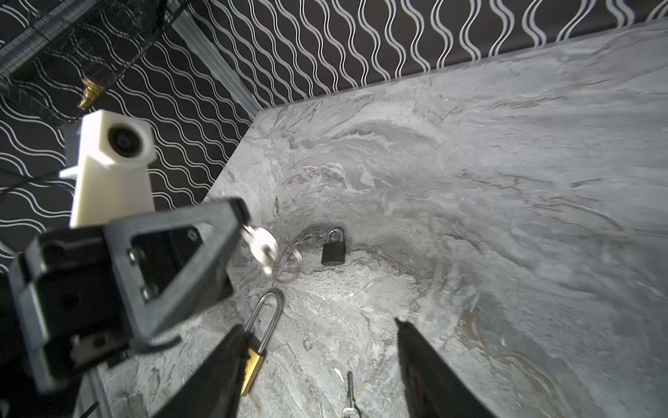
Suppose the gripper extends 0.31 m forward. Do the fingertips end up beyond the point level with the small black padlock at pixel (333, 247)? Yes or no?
yes
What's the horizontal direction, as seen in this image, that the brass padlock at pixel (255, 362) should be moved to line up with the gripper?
right
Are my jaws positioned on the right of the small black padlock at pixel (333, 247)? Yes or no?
no
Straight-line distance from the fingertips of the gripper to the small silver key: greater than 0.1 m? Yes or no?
no
